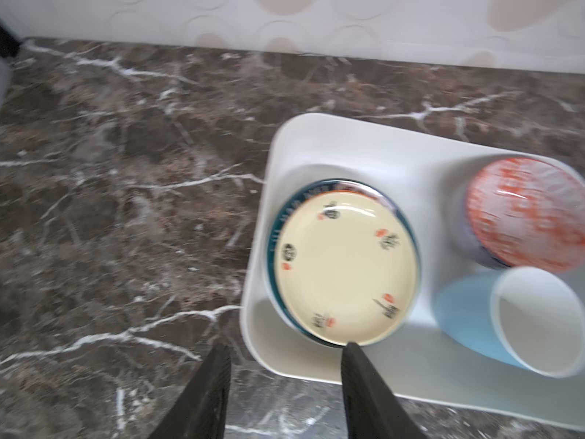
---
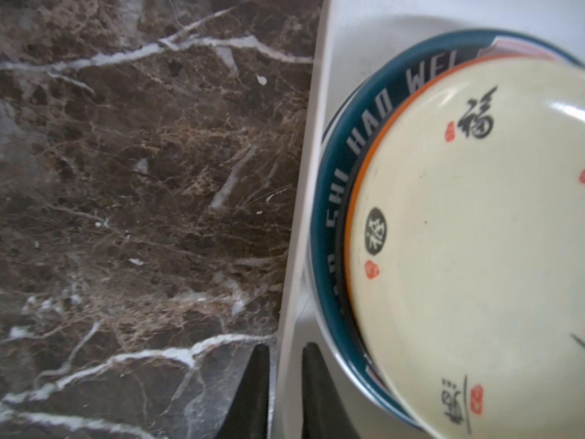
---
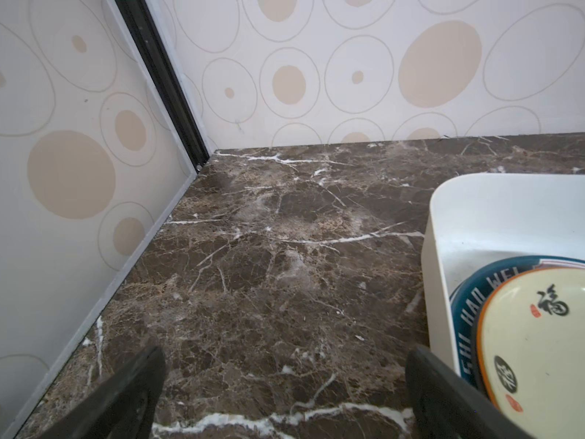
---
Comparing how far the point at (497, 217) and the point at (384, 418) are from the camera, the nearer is the point at (384, 418).
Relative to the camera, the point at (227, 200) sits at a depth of 39 cm.
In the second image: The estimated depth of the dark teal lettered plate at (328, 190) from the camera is 11 cm.
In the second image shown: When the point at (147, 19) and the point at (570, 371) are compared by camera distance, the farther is the point at (147, 19).
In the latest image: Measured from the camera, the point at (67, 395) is 22 cm away.
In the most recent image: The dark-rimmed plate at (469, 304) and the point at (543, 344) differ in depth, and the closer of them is the point at (543, 344).
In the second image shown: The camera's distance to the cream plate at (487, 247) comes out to 11 cm.
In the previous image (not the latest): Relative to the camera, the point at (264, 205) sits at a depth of 14 cm.
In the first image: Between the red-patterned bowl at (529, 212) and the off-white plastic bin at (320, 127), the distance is 27 cm.
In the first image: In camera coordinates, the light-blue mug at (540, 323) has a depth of 23 cm.
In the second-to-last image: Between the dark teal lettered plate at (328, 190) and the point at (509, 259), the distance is 9 cm.
